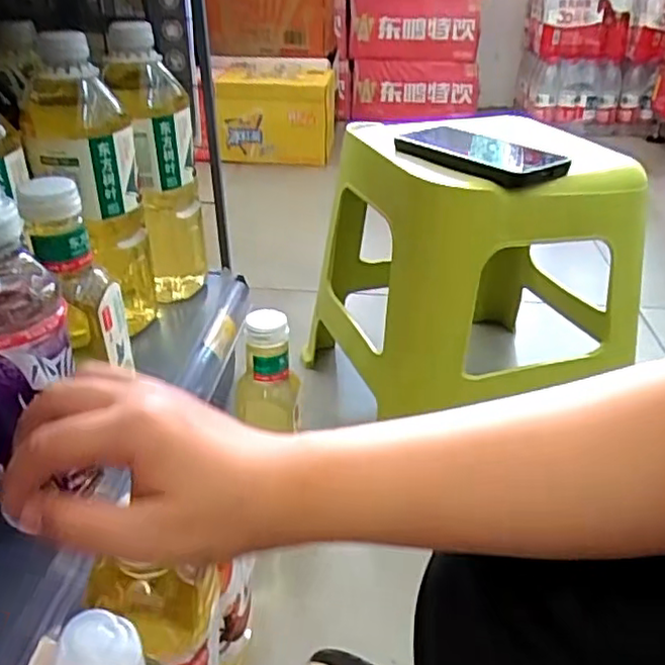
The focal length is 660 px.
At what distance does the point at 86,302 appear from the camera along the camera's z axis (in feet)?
1.571

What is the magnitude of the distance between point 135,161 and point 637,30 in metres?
1.722

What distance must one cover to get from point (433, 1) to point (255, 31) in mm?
481

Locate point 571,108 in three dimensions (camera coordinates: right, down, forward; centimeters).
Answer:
(67.8, -63.5, 186.8)

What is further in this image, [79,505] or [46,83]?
[46,83]

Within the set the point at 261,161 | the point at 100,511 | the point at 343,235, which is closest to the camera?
the point at 100,511

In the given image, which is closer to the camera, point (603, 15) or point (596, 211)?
point (596, 211)

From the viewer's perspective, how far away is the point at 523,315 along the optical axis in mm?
1096

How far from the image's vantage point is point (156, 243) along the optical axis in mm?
704

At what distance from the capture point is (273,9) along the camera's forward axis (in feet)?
4.916

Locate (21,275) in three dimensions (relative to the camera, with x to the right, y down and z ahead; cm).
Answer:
(-18.0, -3.3, 38.1)

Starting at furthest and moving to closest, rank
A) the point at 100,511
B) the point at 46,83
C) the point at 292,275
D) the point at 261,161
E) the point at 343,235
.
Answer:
the point at 261,161 > the point at 292,275 > the point at 343,235 > the point at 46,83 > the point at 100,511

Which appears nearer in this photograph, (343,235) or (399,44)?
(343,235)

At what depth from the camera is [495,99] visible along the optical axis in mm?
2045

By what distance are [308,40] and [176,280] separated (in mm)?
1124

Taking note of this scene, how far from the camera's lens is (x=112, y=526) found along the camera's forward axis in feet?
0.851

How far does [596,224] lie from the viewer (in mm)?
613

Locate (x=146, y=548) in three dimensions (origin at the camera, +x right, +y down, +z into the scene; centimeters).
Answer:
(-7.4, 8.5, 26.0)

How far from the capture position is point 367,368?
696mm

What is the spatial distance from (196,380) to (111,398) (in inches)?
14.68

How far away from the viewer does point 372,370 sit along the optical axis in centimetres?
69.1

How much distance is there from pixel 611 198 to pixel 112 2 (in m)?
0.523

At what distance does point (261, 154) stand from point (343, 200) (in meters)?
0.909
